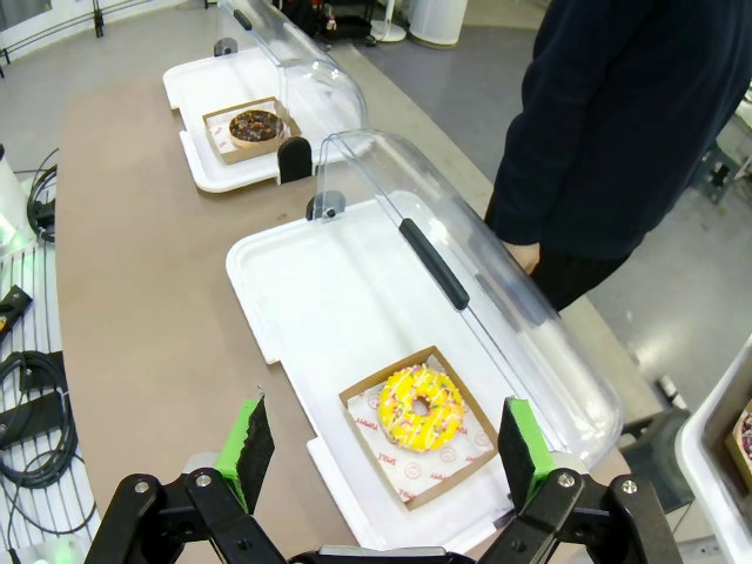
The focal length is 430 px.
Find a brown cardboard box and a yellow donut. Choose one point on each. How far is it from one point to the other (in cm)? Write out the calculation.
Brown cardboard box: at (421, 357), depth ≈ 47.7 cm
Yellow donut: at (429, 431), depth ≈ 42.6 cm
Offset across the image ≈ 7.2 cm
Depth offset = 47.7 − 42.6 = 5.1 cm
Total distance = √(offset across the image² + depth offset²) = √(7.2² + 5.1²) = 8.8 cm
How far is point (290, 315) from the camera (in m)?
0.51
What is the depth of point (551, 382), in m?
0.34
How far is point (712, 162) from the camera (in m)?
2.37
